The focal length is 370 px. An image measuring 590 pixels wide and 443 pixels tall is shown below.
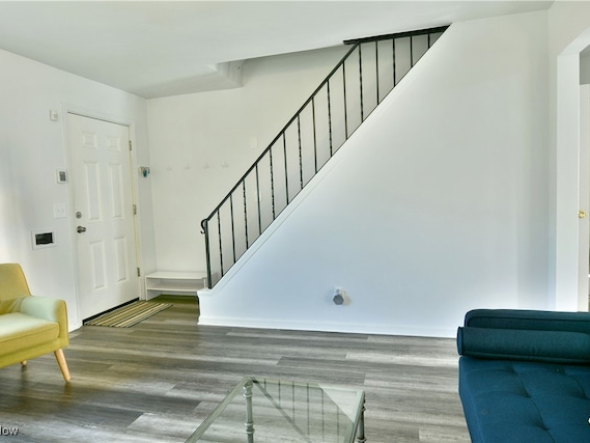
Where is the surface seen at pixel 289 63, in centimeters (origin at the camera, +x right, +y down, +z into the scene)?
(-6, -175, 416)

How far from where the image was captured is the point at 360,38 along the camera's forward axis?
3274 mm

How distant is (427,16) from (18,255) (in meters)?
3.82

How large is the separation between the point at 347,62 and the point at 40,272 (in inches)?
142

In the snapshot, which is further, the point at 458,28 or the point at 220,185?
the point at 220,185

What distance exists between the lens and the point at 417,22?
2.93 m

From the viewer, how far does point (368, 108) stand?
398 cm

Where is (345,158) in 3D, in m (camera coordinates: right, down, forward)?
(0.44, -0.55, 3.25)

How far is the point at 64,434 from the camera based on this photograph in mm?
2005

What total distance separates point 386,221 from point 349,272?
550mm

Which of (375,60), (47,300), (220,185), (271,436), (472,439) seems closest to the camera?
(472,439)

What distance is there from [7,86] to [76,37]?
2.59 ft

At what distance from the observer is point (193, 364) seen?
2.81m

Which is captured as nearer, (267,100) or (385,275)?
(385,275)

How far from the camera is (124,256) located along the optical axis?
4.39m

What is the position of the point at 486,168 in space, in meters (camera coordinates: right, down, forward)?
(1.53, -0.42, 2.99)

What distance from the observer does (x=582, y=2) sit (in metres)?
2.30

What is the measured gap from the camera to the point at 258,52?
11.2 feet

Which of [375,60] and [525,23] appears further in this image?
[375,60]

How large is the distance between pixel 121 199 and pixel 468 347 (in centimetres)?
393

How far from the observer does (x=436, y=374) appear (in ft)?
8.30

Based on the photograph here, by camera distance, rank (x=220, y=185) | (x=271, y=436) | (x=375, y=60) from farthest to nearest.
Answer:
(x=220, y=185), (x=375, y=60), (x=271, y=436)

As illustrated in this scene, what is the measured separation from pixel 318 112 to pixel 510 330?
2.99 m
